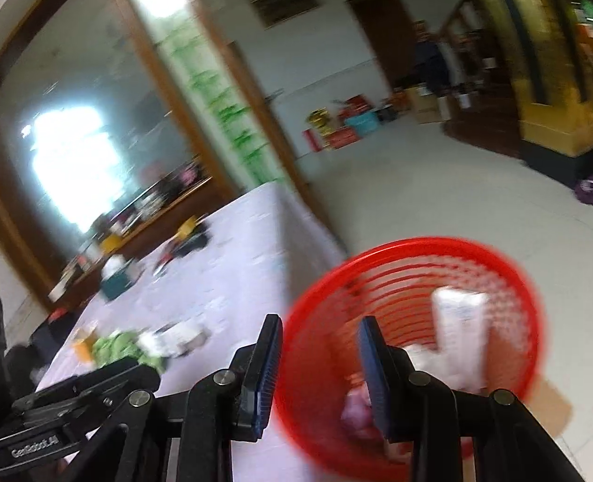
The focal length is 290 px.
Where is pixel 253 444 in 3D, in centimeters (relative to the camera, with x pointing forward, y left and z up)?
(18.5, 3.8, -16.0)

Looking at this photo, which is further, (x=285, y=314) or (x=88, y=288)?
(x=88, y=288)

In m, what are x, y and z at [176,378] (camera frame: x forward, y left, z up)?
(0.312, 0.156, -0.172)

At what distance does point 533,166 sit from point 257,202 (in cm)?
183.3

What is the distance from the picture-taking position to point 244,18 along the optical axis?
3.405 metres

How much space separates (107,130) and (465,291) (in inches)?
56.71

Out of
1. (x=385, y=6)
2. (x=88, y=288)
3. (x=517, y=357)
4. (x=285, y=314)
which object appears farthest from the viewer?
(x=385, y=6)

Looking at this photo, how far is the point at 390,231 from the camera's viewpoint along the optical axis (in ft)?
5.683

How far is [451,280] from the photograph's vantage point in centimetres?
24.1

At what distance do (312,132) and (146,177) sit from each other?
11.422ft

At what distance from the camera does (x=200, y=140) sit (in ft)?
3.269

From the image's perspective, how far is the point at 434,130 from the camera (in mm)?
2790

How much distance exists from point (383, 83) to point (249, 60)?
2.128 meters

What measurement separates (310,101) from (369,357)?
4530 mm

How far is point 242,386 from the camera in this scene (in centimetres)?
7.2

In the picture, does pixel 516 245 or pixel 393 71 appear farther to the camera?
pixel 393 71

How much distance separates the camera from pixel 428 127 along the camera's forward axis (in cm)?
293.1

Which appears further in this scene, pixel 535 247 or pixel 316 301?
pixel 535 247

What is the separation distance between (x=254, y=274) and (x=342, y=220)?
1799 mm

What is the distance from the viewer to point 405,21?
3.433 m

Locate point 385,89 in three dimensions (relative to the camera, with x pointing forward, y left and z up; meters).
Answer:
(3.990, -1.382, 2.440)

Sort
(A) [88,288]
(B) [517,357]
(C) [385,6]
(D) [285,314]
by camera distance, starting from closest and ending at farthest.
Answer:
(B) [517,357] < (D) [285,314] < (A) [88,288] < (C) [385,6]

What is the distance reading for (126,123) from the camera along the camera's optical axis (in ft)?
3.450
